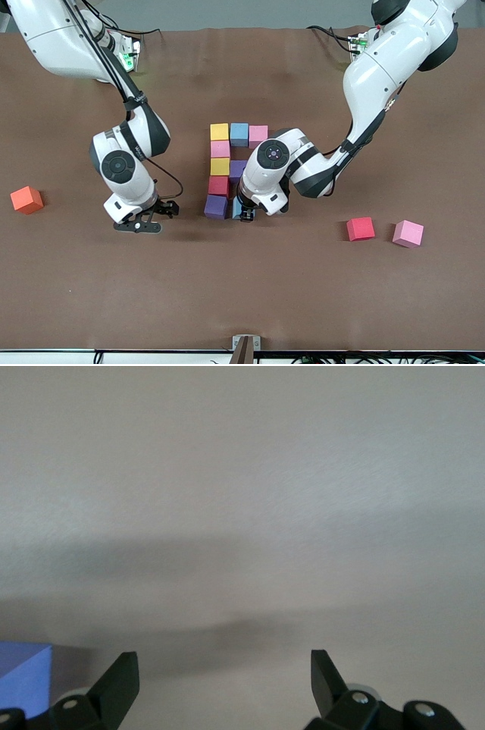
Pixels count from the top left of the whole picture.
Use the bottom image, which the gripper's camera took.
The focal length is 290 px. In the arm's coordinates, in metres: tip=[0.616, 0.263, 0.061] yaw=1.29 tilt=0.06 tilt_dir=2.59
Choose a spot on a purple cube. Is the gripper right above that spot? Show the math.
Purple cube: at (24, 678)
Going straight down, the gripper lands at: (228, 622)
Offset right in the picture ≈ -0.138 m
Offset up in the picture ≈ -0.029 m
Picture right, in the arm's axes = (cos(yaw), sin(yaw)) = (cos(1.29), sin(1.29)) = (0.277, 0.961)
Picture up, in the arm's axes = (-sin(yaw), cos(yaw)) = (-0.961, 0.277)
Move = offset right * picture right + offset up * picture up = -0.138 * (0.277, 0.961) + (-0.029) * (-0.961, 0.277) = (-0.010, -0.141) m
New position = tip + move = (0.616, 0.263) + (-0.010, -0.141) = (0.606, 0.122) m
Length of the move = sqrt((-0.010)^2 + (-0.141)^2) = 0.141 m
Lined up (within 0.02 m)? 0.141 >= 0.02, so no
